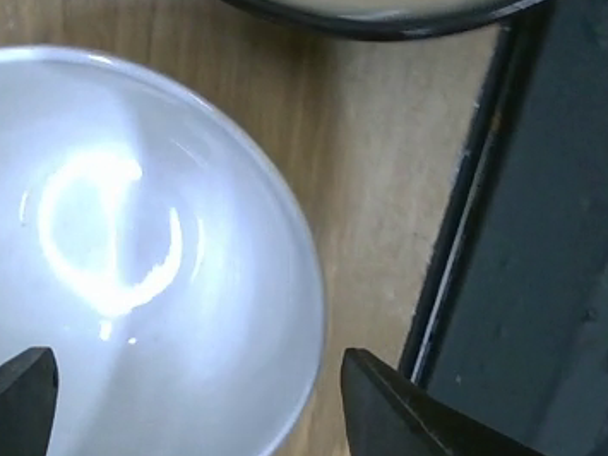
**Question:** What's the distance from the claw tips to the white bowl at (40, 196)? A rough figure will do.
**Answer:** Roughly 8 cm.

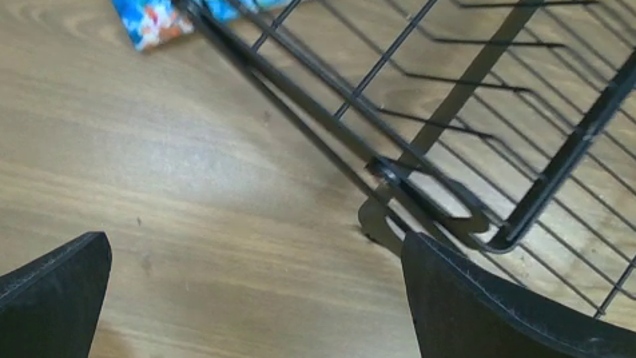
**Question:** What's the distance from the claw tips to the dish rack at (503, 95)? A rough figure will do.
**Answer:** Roughly 25 cm.

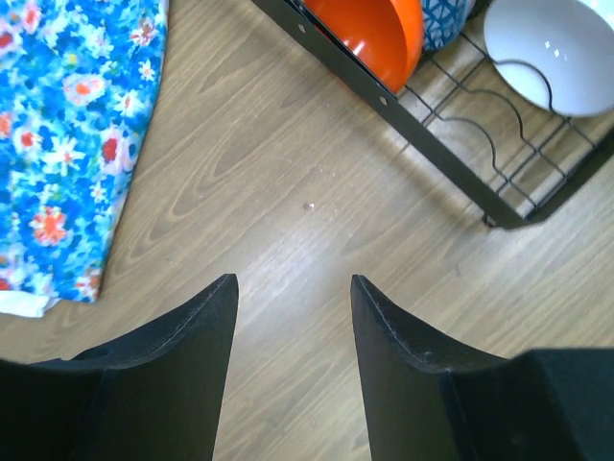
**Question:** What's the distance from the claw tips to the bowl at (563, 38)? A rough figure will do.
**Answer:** Roughly 29 cm.

